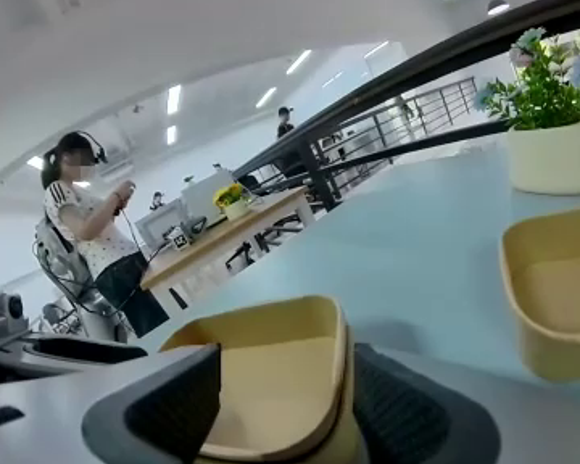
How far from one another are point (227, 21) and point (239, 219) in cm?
250.2

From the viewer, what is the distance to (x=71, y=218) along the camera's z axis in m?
0.819

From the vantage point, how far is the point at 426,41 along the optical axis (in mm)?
3638

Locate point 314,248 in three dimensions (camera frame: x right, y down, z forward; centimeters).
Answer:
(4.2, 2.8, 40.3)

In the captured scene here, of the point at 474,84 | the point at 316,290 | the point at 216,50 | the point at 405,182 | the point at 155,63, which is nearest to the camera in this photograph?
the point at 316,290

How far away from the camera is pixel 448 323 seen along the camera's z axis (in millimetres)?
159

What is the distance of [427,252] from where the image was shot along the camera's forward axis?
0.814 ft

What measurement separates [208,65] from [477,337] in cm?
282.3

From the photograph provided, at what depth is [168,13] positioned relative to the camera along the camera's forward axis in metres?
1.793

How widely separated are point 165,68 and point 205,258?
2.151 m

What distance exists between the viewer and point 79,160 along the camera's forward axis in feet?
2.941

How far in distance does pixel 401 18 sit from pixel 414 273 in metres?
5.211

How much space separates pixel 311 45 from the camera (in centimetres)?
263.1

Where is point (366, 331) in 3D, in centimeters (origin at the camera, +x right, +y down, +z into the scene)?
(6.5, 8.5, 19.5)

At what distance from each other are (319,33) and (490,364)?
3.718 metres

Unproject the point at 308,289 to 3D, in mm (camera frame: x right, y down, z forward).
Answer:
(23, 72, 301)

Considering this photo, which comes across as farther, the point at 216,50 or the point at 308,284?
the point at 216,50

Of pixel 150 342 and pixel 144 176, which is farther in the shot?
pixel 144 176

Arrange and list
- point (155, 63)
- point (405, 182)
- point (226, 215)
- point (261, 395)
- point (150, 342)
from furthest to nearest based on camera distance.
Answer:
point (155, 63)
point (226, 215)
point (405, 182)
point (150, 342)
point (261, 395)

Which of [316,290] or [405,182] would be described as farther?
[405,182]

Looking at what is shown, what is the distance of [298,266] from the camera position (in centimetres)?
37.1

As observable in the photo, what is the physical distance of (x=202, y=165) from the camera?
490.3cm

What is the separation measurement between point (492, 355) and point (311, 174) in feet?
3.607
